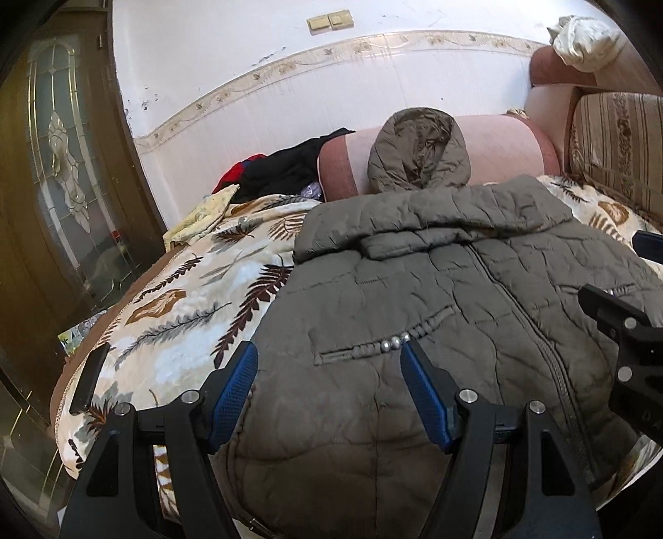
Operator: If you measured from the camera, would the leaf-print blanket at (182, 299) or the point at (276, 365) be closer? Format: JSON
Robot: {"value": "point at (276, 365)"}
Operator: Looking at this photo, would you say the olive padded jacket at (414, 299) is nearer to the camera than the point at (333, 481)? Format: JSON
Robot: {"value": false}
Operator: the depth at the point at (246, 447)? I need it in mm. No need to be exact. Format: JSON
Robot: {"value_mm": 141}
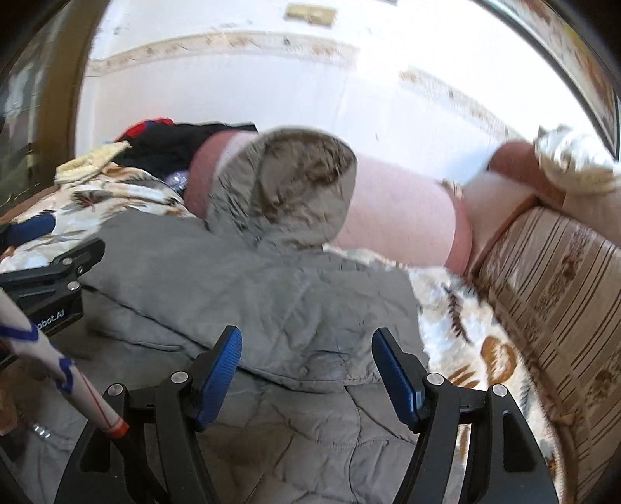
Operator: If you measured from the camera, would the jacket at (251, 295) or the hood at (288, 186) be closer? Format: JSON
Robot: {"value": "jacket"}
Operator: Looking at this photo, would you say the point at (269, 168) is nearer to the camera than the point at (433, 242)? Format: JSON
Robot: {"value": true}
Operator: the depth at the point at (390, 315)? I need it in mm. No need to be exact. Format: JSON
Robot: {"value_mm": 276}
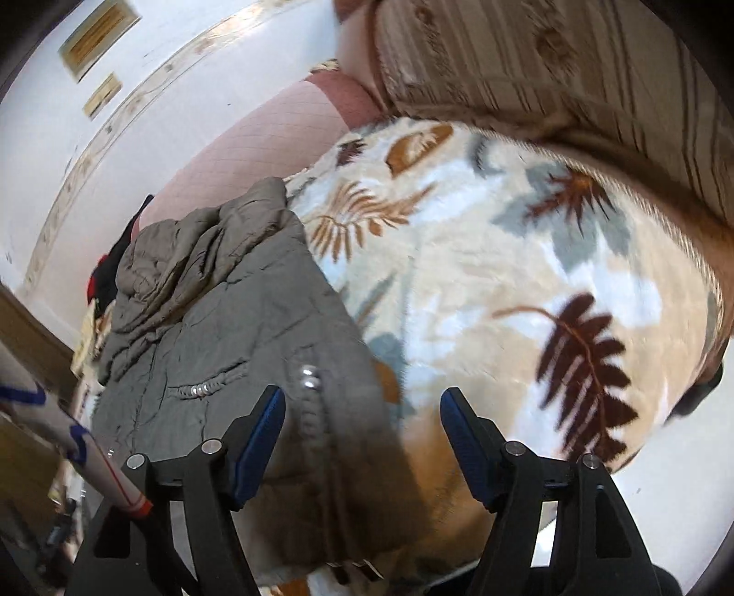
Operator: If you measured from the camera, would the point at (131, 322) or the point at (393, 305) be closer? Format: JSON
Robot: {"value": "point at (393, 305)"}
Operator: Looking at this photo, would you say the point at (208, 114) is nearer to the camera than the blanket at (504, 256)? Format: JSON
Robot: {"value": false}
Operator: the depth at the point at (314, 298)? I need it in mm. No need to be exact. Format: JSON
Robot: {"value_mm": 196}
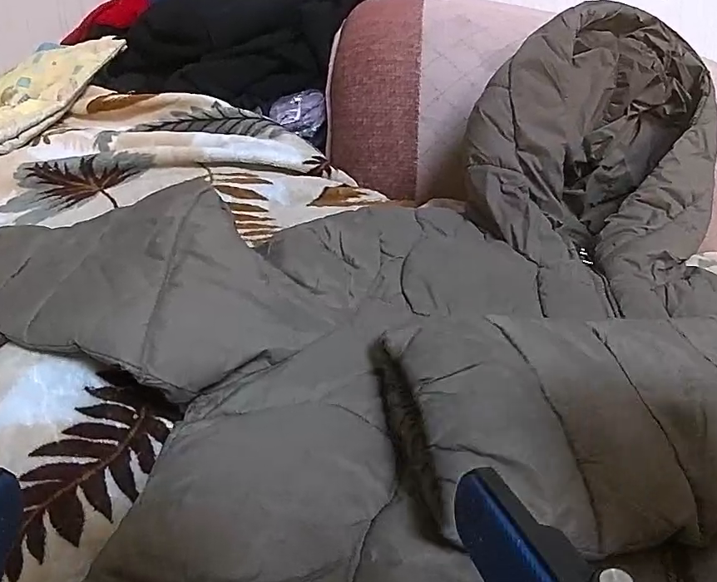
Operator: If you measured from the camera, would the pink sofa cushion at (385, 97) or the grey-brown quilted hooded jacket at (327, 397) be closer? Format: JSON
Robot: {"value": "grey-brown quilted hooded jacket"}
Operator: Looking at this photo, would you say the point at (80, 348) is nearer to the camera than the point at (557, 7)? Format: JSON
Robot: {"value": true}
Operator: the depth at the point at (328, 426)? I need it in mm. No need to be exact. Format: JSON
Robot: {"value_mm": 227}
